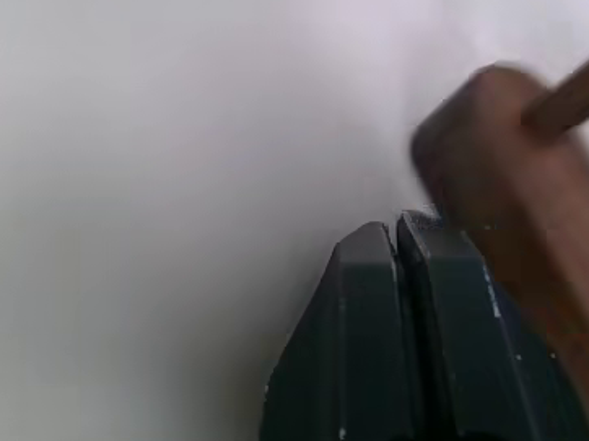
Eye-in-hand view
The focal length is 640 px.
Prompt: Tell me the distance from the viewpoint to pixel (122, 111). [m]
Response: Approx. 0.099 meters

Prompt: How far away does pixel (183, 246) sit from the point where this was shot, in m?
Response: Approx. 0.094 meters

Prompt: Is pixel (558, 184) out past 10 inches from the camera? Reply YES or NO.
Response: NO

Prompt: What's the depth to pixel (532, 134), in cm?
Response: Approx. 10.9 centimeters

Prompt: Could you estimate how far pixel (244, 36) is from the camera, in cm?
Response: Approx. 11.5 centimeters

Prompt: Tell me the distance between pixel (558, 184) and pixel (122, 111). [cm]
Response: Approx. 7.3 centimeters

